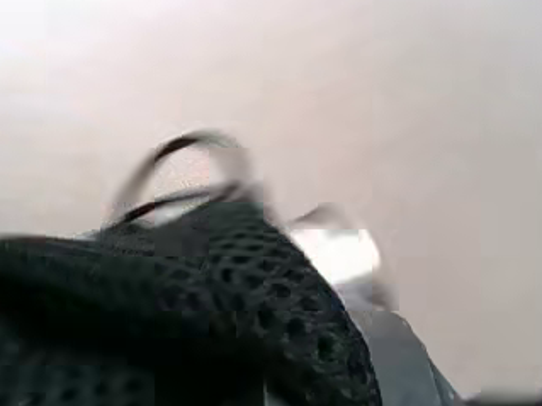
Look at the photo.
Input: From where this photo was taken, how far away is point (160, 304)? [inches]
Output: 3.0 inches
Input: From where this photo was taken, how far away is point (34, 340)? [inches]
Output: 3.2 inches
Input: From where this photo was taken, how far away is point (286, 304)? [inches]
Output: 2.8 inches
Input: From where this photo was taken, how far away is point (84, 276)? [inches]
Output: 3.1 inches
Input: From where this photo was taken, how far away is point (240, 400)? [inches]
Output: 2.8 inches
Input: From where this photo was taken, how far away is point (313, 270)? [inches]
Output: 3.1 inches
